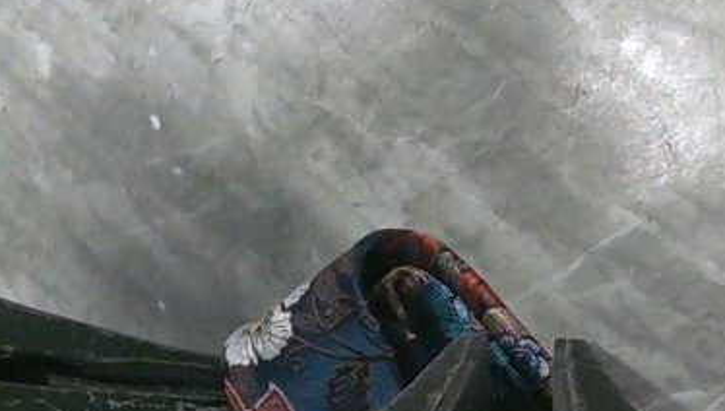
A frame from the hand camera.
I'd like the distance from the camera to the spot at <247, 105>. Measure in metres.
0.18 metres

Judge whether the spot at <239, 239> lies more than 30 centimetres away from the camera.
no

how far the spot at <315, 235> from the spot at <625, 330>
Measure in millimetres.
67 millimetres

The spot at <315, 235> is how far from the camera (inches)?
7 inches

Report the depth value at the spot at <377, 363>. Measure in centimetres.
14 centimetres

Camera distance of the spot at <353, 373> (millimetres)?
141 millimetres

